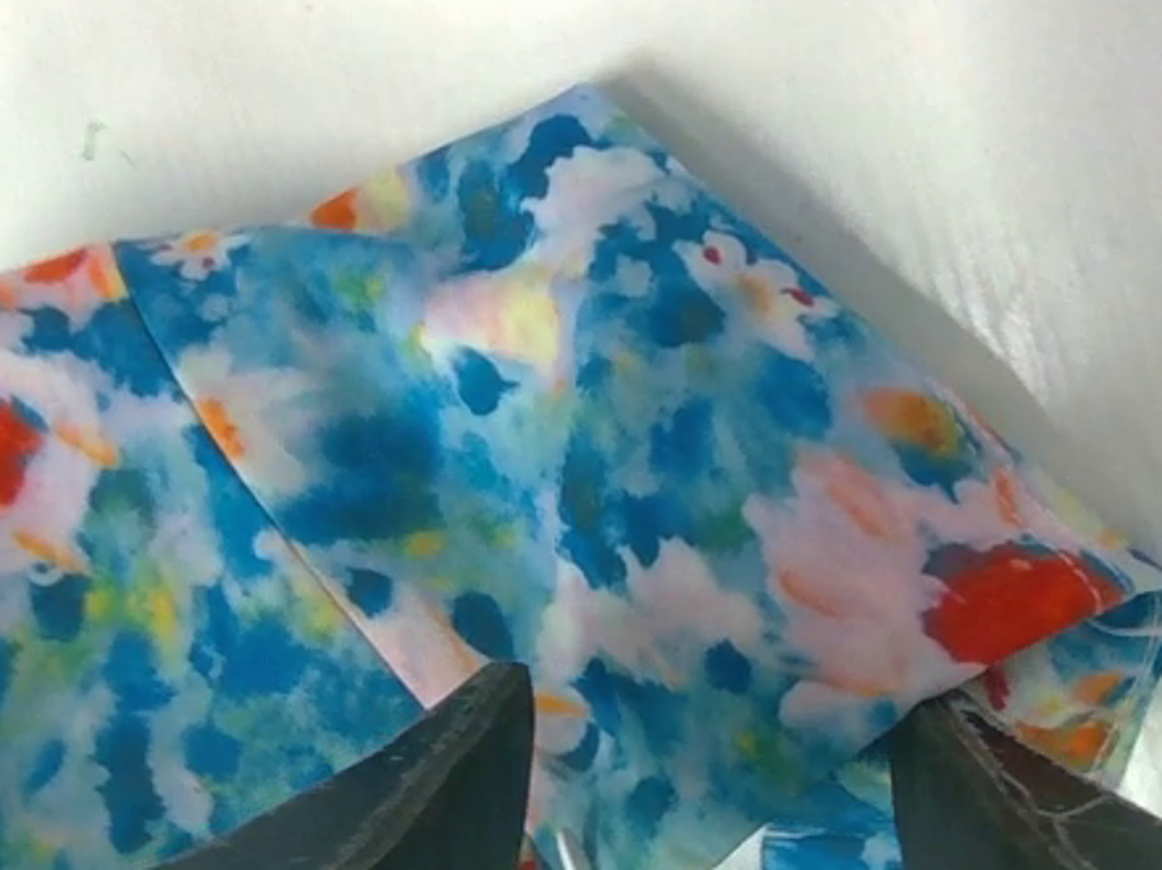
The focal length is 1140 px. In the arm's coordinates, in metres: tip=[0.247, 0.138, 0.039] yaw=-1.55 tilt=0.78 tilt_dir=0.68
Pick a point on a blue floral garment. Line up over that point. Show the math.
Blue floral garment: pixel (185, 484)
Where the gripper would land: (705, 680)
Gap right in the image ≈ -0.092 m
Gap up in the image ≈ 0.017 m
Image right, in the arm's axes = (cos(yaw), sin(yaw)) = (cos(-1.55), sin(-1.55)) = (0.021, -1.000)
Image up, in the arm's axes = (-sin(yaw), cos(yaw)) = (1.000, 0.021)
Move = gap right × image right + gap up × image up = -0.092 × (0.021, -1.000) + 0.017 × (1.000, 0.021) = (0.015, 0.092) m
Target = tip + move = (0.247, 0.138) + (0.015, 0.092) = (0.262, 0.230) m
Length of the move = √(0.015² + 0.092²) = 0.093 m
Lined up before moving (within 0.02 m)? 0.093 ≥ 0.02, so no
